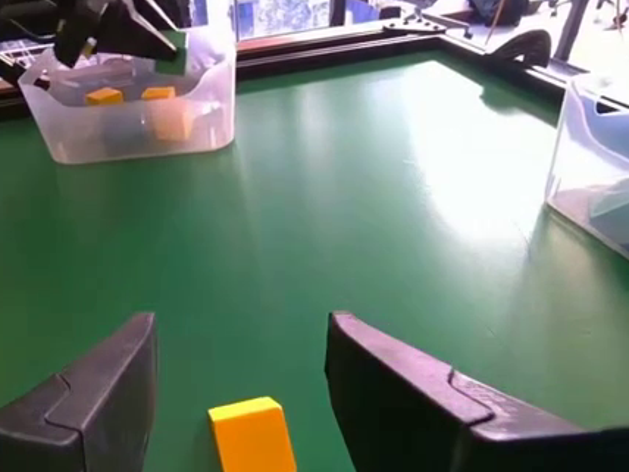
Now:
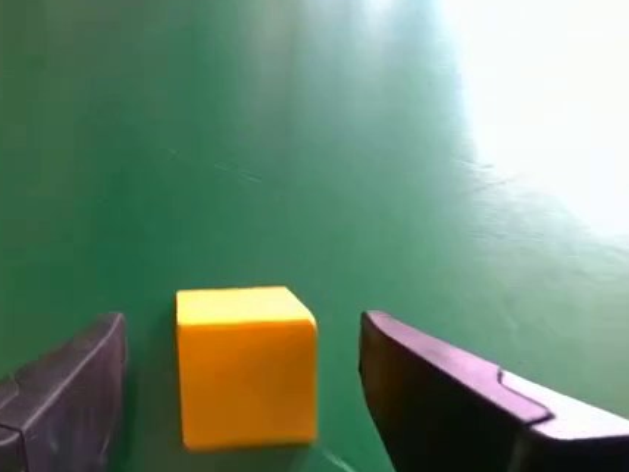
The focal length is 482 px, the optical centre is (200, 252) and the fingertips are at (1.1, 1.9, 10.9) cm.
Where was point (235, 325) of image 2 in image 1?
[244, 416]
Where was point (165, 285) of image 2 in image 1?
[201, 406]
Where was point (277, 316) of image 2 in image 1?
[262, 408]
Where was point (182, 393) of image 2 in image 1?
[222, 459]
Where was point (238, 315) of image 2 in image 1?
[245, 410]
